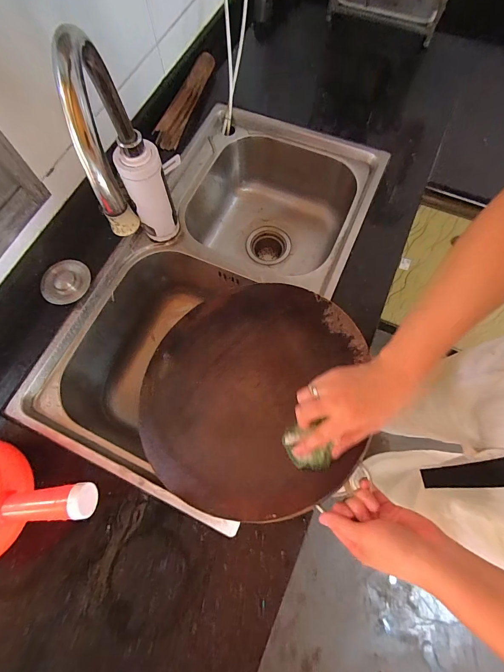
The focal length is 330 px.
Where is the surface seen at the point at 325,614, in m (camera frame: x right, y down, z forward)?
(0.233, 0.881, 1.085)

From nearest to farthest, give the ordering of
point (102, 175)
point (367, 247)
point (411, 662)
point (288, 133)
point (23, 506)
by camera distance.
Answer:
point (102, 175)
point (23, 506)
point (288, 133)
point (411, 662)
point (367, 247)

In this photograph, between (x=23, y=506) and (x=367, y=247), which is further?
(x=367, y=247)

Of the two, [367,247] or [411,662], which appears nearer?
[411,662]

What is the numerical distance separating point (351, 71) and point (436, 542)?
3.588 feet

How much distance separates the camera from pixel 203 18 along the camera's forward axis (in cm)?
70.8

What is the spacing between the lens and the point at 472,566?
313 millimetres

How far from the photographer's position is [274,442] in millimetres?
440

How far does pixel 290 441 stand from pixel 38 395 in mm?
410

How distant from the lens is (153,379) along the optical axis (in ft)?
1.792

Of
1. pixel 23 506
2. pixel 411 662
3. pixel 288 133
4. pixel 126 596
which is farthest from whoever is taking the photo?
pixel 411 662

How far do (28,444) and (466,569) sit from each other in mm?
562

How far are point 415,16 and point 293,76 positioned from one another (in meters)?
0.313

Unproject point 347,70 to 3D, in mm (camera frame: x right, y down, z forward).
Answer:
(264, -734, 892)

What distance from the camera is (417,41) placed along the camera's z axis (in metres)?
0.774

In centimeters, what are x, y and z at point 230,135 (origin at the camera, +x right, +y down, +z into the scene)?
(-4.8, -44.3, 71.7)

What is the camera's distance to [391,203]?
129.2 centimetres

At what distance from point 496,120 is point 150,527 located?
123.5cm

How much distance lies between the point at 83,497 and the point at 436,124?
1.237 m

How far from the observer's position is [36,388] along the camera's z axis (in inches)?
21.04

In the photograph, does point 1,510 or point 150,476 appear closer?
point 1,510

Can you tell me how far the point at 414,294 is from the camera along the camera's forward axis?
1032 millimetres

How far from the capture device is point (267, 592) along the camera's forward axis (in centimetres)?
43.8
